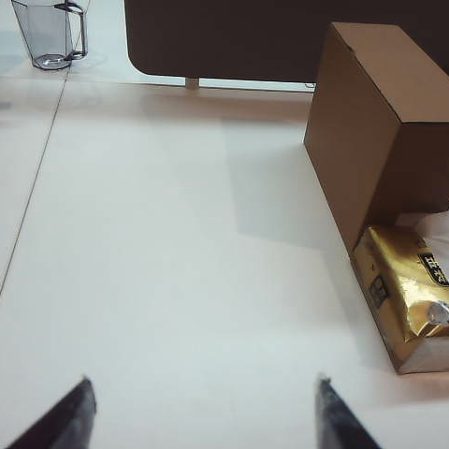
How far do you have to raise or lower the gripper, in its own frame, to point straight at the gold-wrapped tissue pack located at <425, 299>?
For the arm to point straight at the gold-wrapped tissue pack located at <425, 299>, its up/down shift in the end effector's frame is 15.7 cm down.

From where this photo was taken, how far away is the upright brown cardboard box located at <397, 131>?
About 37.3 cm from the camera.

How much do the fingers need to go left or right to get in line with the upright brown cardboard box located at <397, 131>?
13.9 cm right to line up with the upright brown cardboard box located at <397, 131>.

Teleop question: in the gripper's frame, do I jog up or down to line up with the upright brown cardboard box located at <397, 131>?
In the tool frame, the vertical direction toward the upright brown cardboard box located at <397, 131> is down.

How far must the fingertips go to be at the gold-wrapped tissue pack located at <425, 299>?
It measures 32.3 cm.

